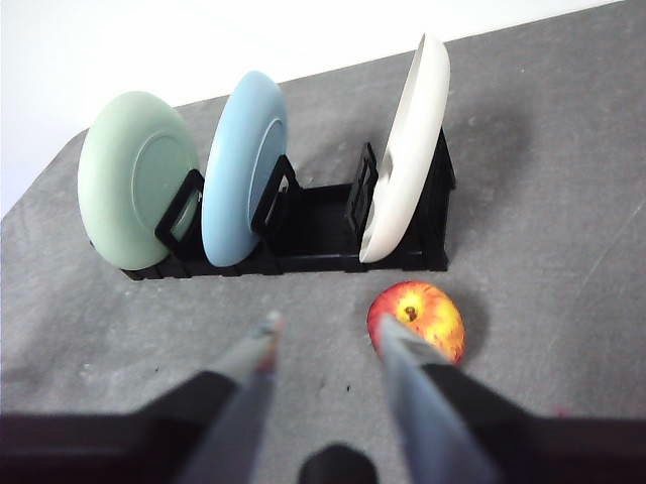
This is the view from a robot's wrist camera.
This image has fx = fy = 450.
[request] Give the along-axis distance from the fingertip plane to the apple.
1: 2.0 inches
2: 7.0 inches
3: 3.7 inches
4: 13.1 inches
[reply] 2
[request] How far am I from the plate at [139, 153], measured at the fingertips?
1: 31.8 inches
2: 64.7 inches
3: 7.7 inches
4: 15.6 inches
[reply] 4
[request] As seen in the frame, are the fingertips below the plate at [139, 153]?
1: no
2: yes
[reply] 2
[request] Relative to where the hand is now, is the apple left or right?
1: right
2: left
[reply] 1
